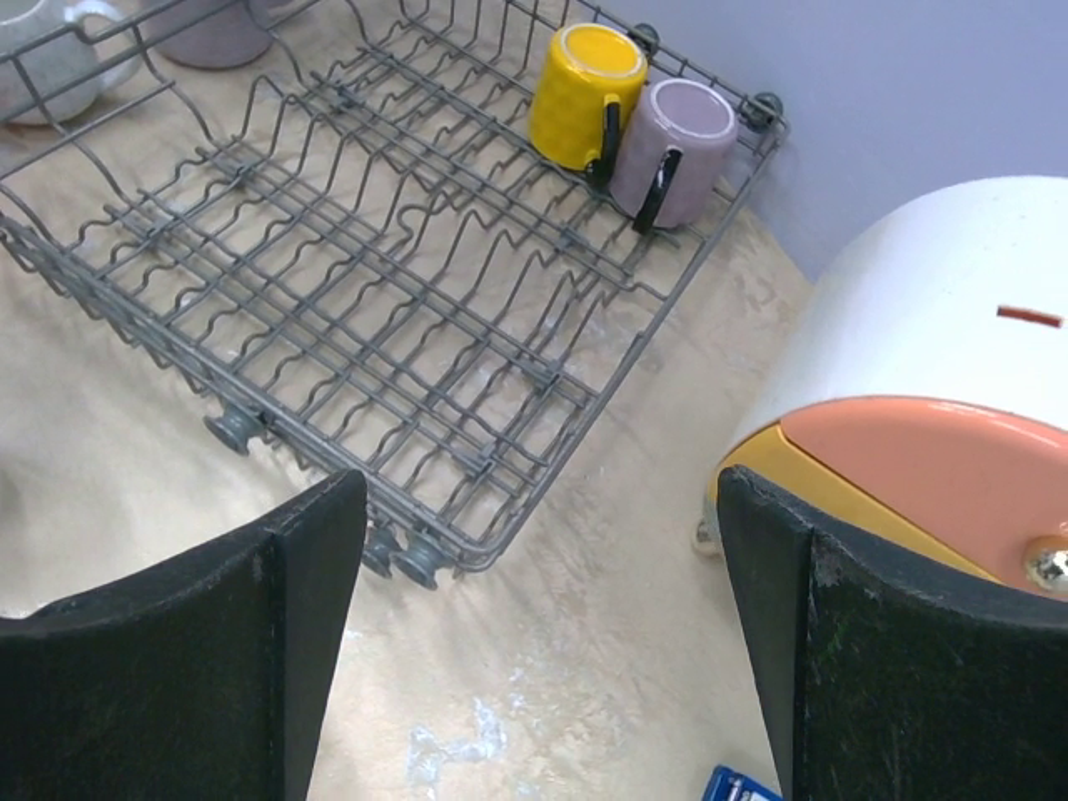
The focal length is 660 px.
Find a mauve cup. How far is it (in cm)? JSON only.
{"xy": [680, 137], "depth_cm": 49.0}
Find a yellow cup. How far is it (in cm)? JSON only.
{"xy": [594, 74], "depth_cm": 50.4}
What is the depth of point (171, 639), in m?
0.072
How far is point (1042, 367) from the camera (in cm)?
24.2
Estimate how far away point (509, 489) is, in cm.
43.4
